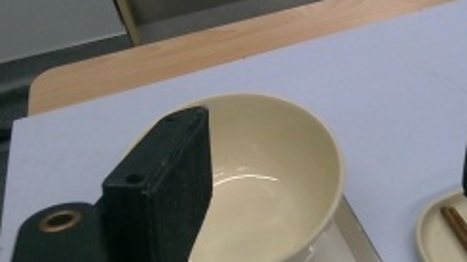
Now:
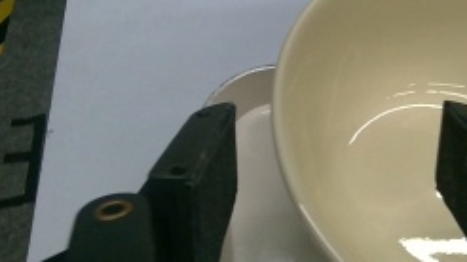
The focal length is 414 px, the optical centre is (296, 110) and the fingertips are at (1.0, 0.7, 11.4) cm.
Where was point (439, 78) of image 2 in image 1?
[238, 161]
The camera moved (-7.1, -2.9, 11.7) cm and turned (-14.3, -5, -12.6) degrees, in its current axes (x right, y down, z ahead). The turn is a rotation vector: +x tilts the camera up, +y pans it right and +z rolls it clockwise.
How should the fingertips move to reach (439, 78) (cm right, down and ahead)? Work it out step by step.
Match in image 1: (238, 161)
Lens distortion: small
Without the rotation = (238, 161) rotated by (14.3, 5, 12.6) degrees = (276, 48)
Shift in x = 276 - 439 = -163 px
Pixels from centre = 276 - 296 = -20 px
Depth = (focal length * move right - pixels from centre * move ahead) / shift = (414 * (-7.1) - (-20) * 11.7) / (-163) = (-2939.4 - (-234)) / (-163) = -2705.4 / (-163) = 16.6 cm
Right of the camera = (x - centre x) * depth / focal length = (439 - 296) * 16.6 / 414 = 5.7 cm
Down from the camera = (y - centre y) * depth / focal length = (78 - 110) * 16.6 / 414 = -1.3 cm
From the fingertips = (right, down, depth) - fingertips = (5.7, -1.3, 16.6) - (1.0, 0.7, 11.4) = (4.7, -2.0, 5.2) cm
Would the fingertips close on that exact spot? no
